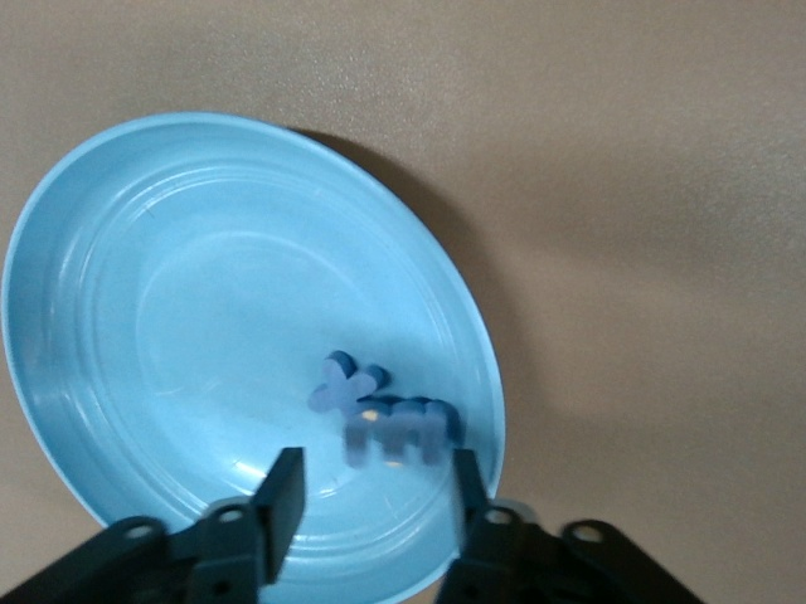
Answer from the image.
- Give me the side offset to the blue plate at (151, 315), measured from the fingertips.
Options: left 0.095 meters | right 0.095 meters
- left 0.095 meters
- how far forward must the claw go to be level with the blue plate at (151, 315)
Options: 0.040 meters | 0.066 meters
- 0.040 meters
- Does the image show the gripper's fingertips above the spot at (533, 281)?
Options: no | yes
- no
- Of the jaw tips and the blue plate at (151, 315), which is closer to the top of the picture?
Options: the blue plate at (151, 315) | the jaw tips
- the blue plate at (151, 315)
